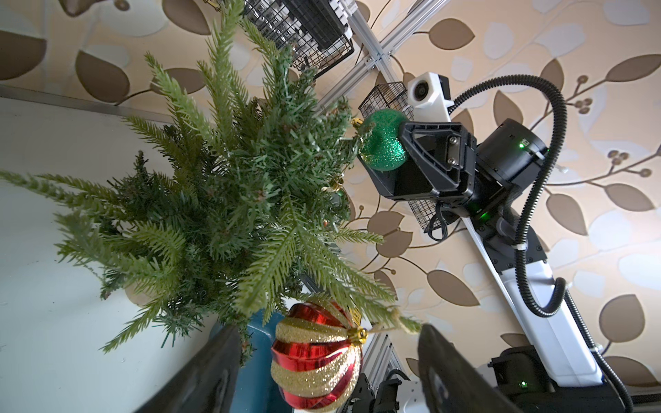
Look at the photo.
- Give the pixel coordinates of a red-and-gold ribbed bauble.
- (316, 354)
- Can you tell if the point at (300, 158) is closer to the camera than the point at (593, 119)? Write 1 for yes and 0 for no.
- 1
